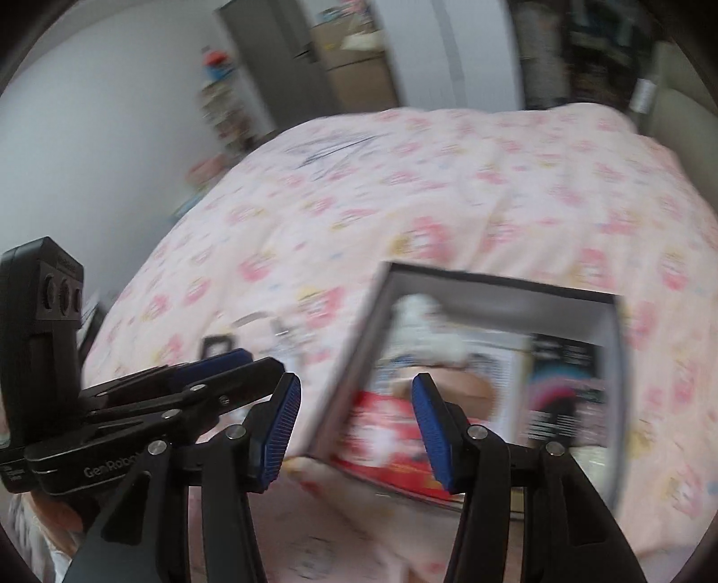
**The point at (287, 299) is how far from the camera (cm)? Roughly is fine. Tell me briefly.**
The point at (287, 299) is at a depth of 49 cm.

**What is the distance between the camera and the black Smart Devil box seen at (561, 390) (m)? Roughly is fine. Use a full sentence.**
The black Smart Devil box seen at (561, 390) sits 0.23 m from the camera.

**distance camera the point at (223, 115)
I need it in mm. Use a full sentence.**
From the lens, the point at (223, 115) is about 1765 mm away.

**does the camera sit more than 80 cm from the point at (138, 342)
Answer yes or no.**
no

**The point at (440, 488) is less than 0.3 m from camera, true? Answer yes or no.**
yes

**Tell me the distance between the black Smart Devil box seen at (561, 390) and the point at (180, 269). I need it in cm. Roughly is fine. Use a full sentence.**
The 3D distance between the black Smart Devil box seen at (561, 390) and the point at (180, 269) comes to 85 cm.

